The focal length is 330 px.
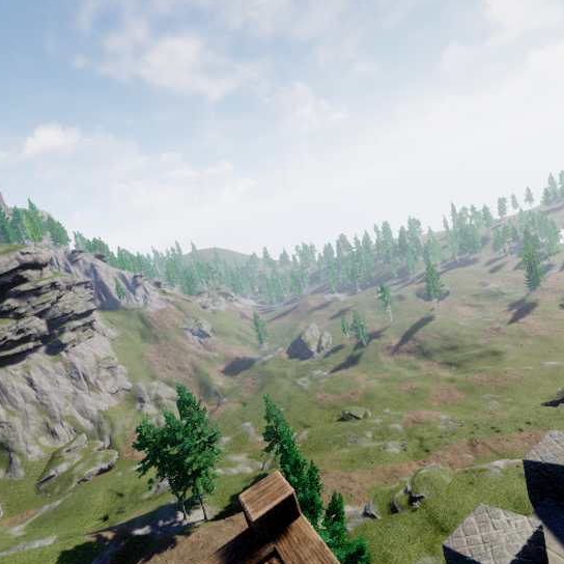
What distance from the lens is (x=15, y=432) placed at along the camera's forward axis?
60.2m

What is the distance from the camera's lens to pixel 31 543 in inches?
1624

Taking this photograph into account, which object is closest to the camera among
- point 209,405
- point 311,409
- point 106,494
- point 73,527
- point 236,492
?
point 236,492

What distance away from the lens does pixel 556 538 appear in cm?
645

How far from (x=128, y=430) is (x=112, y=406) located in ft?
24.8

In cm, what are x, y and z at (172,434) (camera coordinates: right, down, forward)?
(-1139, 1607, 3537)

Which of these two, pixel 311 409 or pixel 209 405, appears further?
pixel 209 405

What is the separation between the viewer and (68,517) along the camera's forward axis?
4686 centimetres

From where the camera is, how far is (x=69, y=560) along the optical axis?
31.8 metres

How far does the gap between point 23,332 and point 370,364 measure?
73.1 meters

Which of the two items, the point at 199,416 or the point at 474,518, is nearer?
the point at 474,518

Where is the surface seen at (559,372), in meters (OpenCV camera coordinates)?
(44.80, 14.66, 52.31)

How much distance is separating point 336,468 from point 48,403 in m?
57.3

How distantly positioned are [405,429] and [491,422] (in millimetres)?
10926

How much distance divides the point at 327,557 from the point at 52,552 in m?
44.9

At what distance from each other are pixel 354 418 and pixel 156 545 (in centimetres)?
3197

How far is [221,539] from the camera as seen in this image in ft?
108

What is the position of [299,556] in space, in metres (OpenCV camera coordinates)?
(0.11, 1.64, 2.00)

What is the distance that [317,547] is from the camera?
2013 millimetres

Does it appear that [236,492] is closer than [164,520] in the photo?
No

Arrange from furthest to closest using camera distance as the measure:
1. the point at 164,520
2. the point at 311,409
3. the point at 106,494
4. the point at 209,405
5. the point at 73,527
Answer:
the point at 209,405 > the point at 311,409 > the point at 106,494 > the point at 73,527 > the point at 164,520

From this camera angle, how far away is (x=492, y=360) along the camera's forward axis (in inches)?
2496

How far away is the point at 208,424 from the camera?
6839 cm
